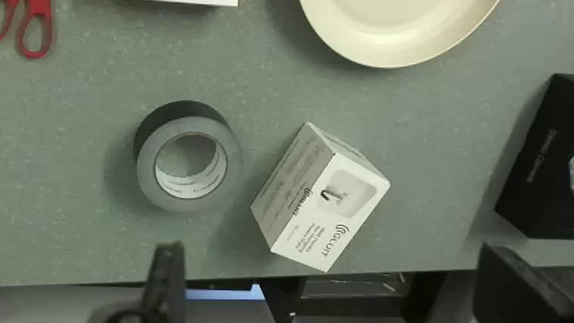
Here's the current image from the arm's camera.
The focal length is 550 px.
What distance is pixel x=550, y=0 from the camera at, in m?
0.691m
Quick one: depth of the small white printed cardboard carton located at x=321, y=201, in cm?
59.9cm
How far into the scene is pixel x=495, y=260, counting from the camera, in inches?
6.1in
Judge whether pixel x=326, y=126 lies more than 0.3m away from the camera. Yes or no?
Yes
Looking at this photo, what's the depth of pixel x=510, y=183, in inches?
30.5in
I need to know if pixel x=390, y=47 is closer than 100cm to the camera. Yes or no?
Yes
